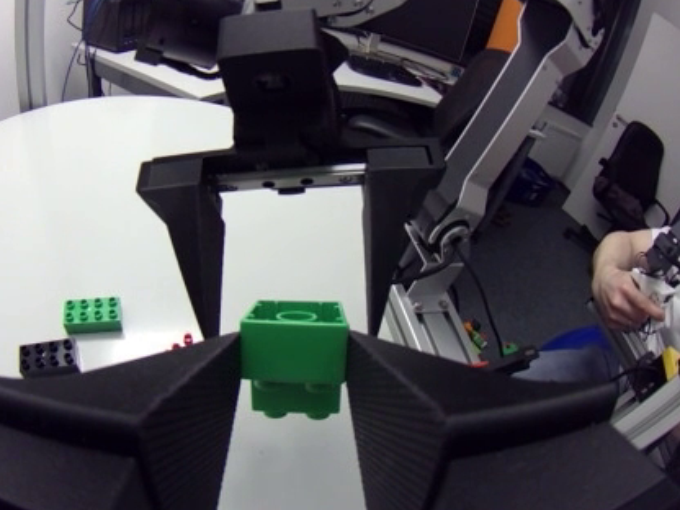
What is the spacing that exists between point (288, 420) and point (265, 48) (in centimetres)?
31.0

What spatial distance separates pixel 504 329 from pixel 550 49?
1472mm

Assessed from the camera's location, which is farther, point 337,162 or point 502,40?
point 502,40

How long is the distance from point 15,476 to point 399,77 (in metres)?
1.580

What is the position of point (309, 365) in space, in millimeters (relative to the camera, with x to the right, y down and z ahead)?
(-8, 33, 107)

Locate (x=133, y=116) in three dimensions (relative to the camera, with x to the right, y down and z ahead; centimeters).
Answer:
(-42.0, -28.6, 64.2)

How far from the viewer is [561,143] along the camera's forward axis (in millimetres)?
2883

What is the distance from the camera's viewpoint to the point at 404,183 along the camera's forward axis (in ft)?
0.546

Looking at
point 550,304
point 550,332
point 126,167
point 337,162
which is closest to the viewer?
point 337,162

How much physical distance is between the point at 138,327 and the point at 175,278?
0.081 metres

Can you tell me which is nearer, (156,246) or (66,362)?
(66,362)

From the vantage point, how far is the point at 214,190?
6.89 inches

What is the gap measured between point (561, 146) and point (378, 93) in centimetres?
262.4

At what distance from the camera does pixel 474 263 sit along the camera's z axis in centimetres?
182.6

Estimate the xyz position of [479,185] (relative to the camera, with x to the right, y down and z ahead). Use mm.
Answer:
(147, -70, 364)

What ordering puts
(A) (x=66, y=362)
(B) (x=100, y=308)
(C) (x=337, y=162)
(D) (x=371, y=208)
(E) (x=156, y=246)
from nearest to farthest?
1. (D) (x=371, y=208)
2. (C) (x=337, y=162)
3. (A) (x=66, y=362)
4. (B) (x=100, y=308)
5. (E) (x=156, y=246)

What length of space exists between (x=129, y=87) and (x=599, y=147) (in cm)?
350.5

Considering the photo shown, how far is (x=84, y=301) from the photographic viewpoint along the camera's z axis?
12.39 inches

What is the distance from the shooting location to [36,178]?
435 millimetres

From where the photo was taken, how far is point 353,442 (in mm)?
328

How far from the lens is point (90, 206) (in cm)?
43.5

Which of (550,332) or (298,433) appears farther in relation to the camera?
(550,332)

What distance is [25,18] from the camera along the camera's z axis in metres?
0.437
